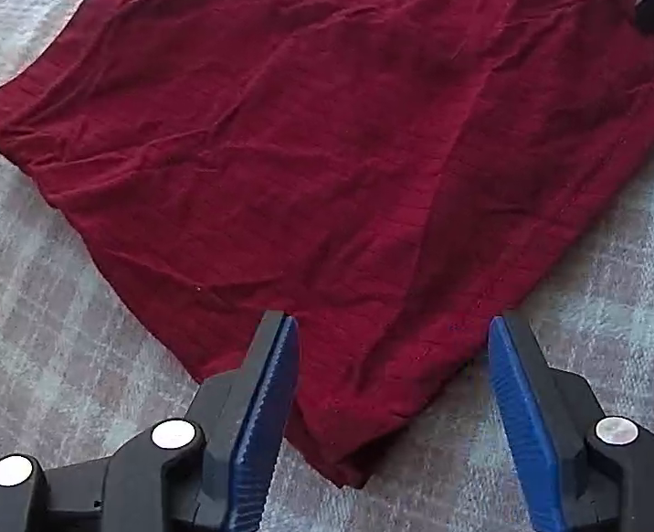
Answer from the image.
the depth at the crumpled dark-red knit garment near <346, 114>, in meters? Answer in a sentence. The camera is separated from the crumpled dark-red knit garment near <346, 114> by 0.20 m.
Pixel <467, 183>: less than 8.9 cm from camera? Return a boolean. false
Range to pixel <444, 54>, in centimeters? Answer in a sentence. The estimated depth of pixel <444, 54> from the camera is 20 cm.
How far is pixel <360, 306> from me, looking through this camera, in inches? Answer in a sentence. Pixel <360, 306> has a depth from the camera of 7 in.
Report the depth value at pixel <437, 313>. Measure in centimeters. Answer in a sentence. Relative to the camera, pixel <437, 313> sits at a depth of 17 cm.
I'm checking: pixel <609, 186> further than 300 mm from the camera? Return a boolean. false
